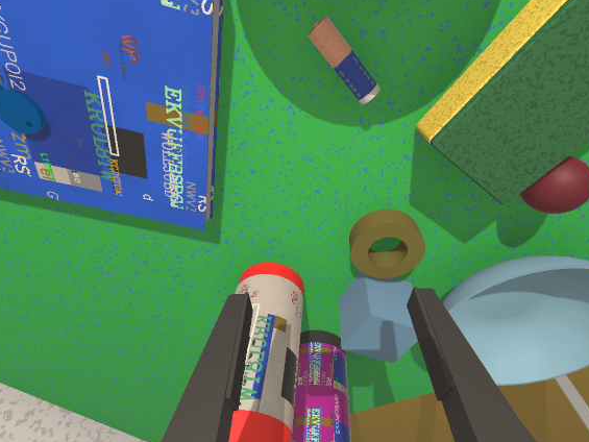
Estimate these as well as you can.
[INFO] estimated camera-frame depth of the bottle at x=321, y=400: 10.1 in.
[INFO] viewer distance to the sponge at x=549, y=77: 5.4 in.
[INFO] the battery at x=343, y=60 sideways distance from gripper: Right: 0.5 in.
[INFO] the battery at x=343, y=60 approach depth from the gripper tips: 4.1 in.
